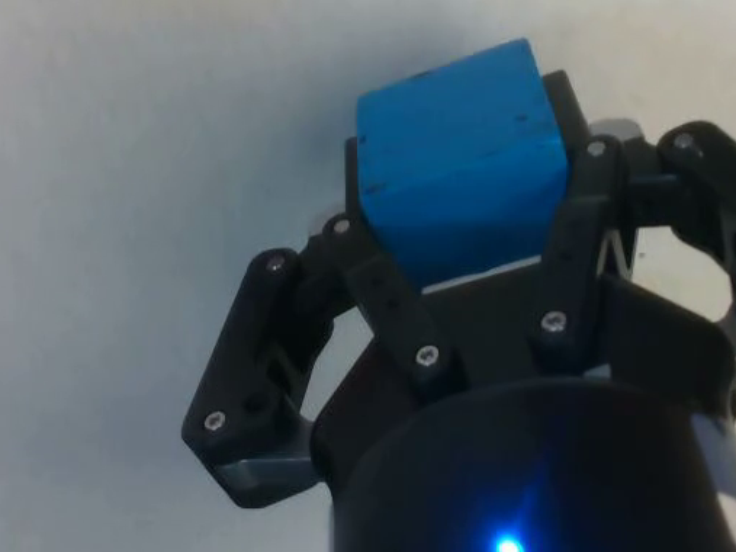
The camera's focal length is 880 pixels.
Along the viewing direction, how far away is the spot at (189, 86)?
Approx. 30.2 centimeters.

The spot at (179, 519) — depth?
Approx. 46.6 centimeters.

What distance separates the spot at (124, 448) from the camera?
Approx. 42.8 centimeters.

Who's farther from the camera here, the spot at (698, 28) or the spot at (15, 507)?
The spot at (15, 507).

Which is at a greater distance from the camera, the spot at (148, 545) or the spot at (311, 201)?
The spot at (148, 545).

Tell me how far it is between the spot at (311, 201) and the spot at (15, 507).
Approx. 25.1 centimeters.

Straight-line distance, the spot at (124, 448) to the spot at (189, 86)?
Approx. 20.2 centimeters.

